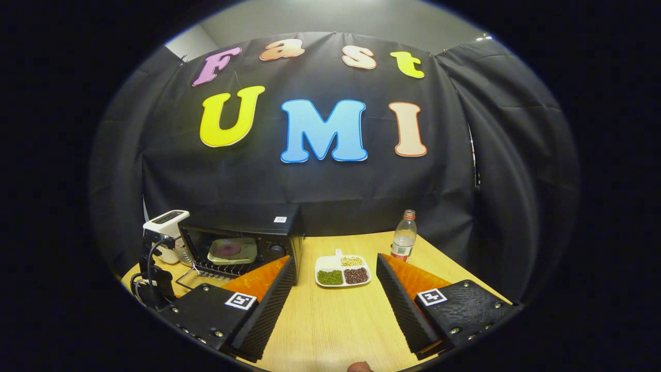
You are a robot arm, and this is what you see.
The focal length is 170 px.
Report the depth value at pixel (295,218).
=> 43.6 centimetres.
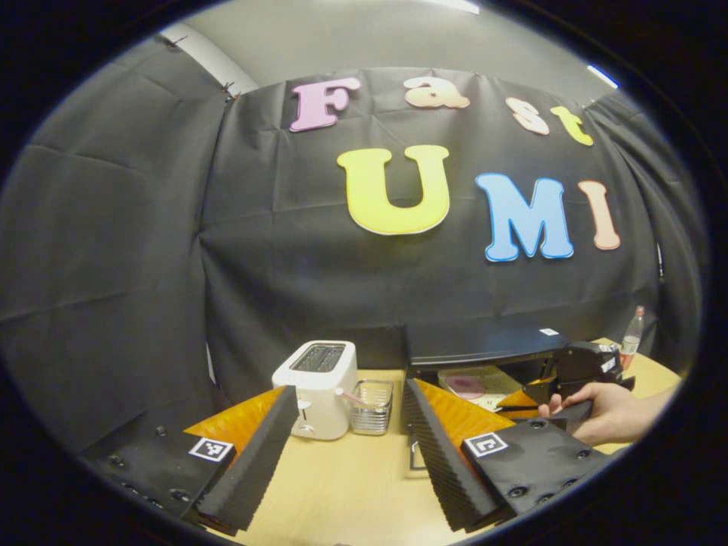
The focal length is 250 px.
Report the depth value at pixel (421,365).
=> 36.4 centimetres.
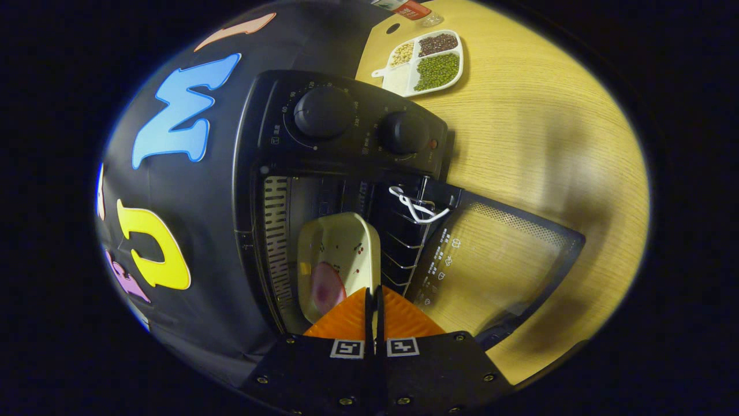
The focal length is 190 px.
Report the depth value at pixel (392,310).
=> 10.1 centimetres.
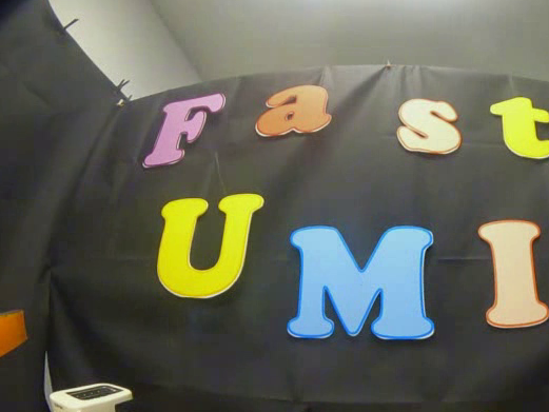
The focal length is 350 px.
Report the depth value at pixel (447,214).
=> 72.2 centimetres.
